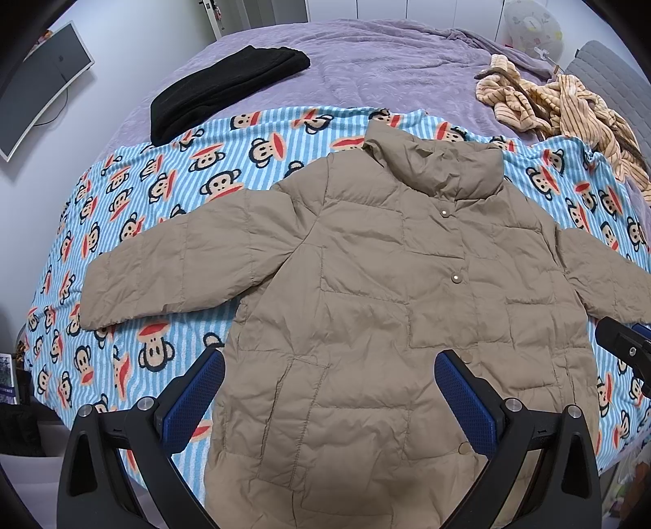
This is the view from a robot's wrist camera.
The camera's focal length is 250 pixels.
* **camera depth of the spot at pixel [398, 346]:** 0.246 m
* **camera depth of the spot at pixel [361, 110]:** 0.409 m
* **camera depth of the spot at pixel [226, 109]:** 0.485 m
* **camera depth of the spot at pixel [134, 352]:** 0.285 m
* **camera depth of the spot at pixel [479, 158]:** 0.309 m
* **camera depth of the spot at pixel [196, 200]:** 0.364 m
* **the spot at pixel [465, 151] camera range:** 0.329 m
* **dist the spot at pixel [479, 158] to the spot at pixel [134, 352]:** 0.611 m
